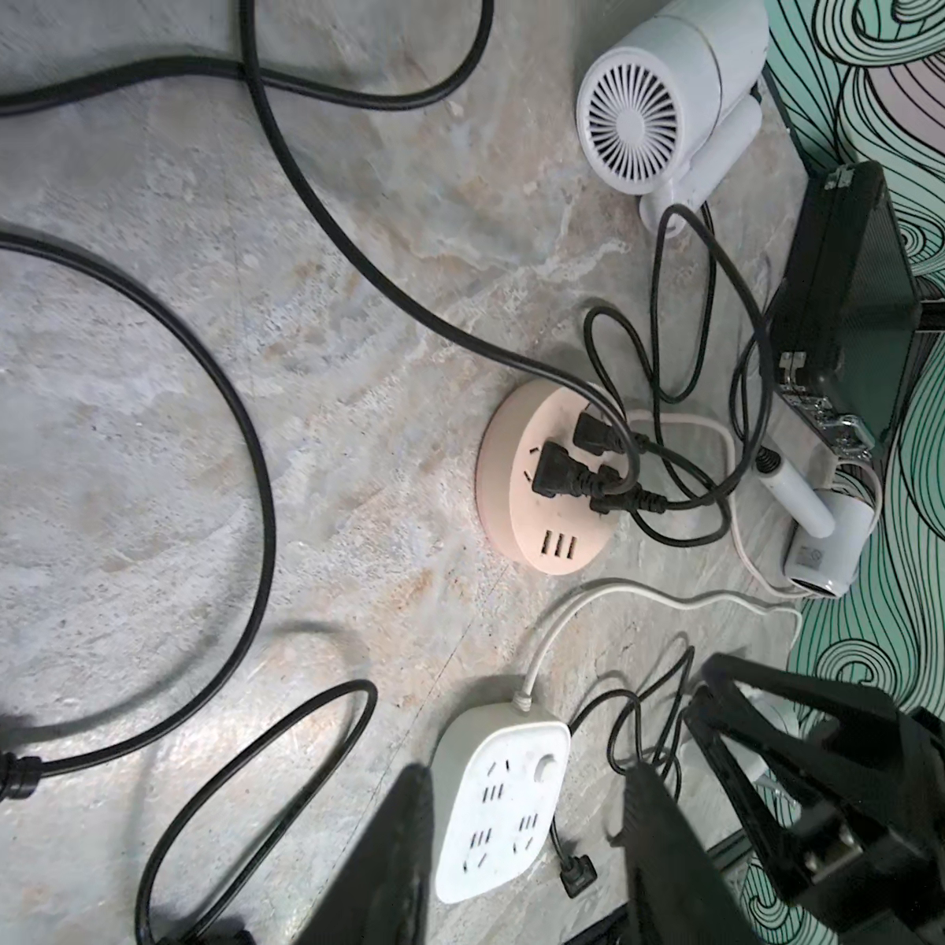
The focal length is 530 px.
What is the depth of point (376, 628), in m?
0.268
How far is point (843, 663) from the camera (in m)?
0.767
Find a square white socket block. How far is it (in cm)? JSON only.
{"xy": [502, 750], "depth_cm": 30.7}
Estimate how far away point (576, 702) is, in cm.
40.5
